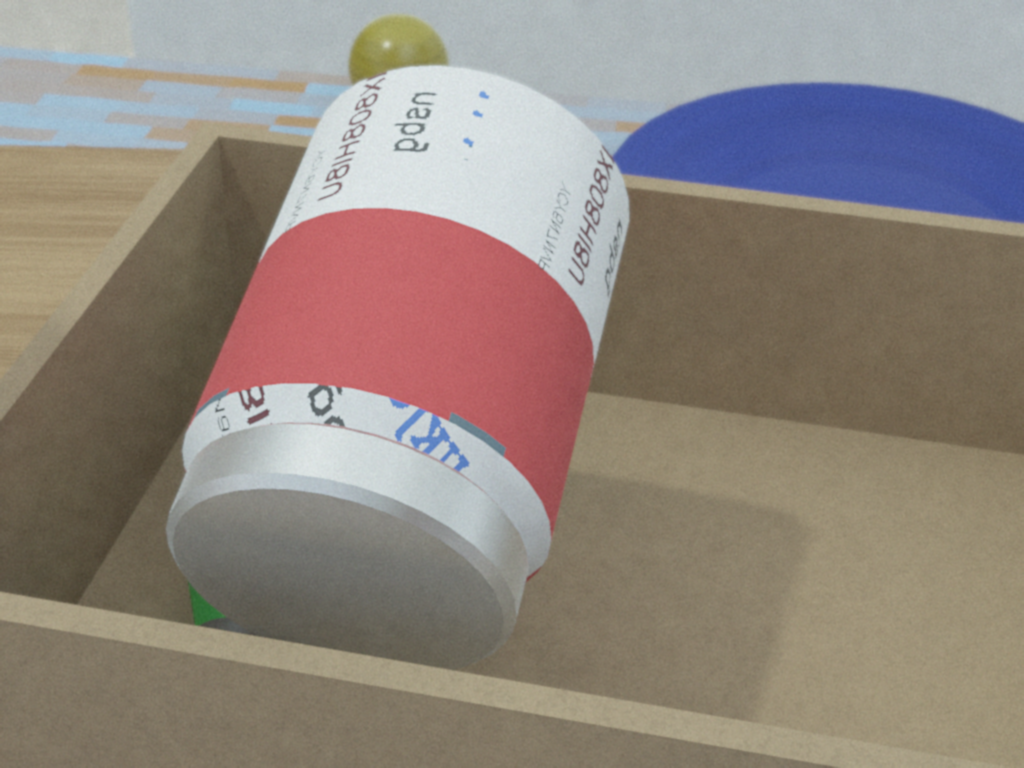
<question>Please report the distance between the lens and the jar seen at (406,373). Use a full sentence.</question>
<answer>From the lens, the jar seen at (406,373) is about 0.294 metres away.</answer>
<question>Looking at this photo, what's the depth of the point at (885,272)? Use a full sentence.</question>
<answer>The distance between the lens and the point at (885,272) is 0.441 metres.</answer>
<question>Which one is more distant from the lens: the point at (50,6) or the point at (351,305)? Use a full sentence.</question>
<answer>Depth comparison of the point at (50,6) and the point at (351,305): the farther is the point at (50,6).</answer>
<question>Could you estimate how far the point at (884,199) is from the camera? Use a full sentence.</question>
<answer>The image puts the point at (884,199) at a depth of 0.583 metres.</answer>
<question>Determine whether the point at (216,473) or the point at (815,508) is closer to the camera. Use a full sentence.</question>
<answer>Comparing how far the point at (216,473) and the point at (815,508) are from the camera, the nearer is the point at (216,473).</answer>
